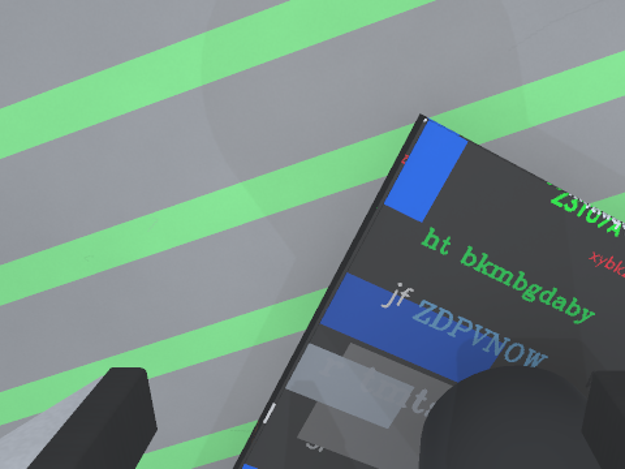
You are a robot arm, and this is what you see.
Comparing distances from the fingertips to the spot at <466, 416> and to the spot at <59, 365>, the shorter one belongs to the spot at <466, 416>.
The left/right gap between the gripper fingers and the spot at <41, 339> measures 11.4 centimetres left.
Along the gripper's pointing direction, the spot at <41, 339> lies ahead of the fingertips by 7.3 centimetres.
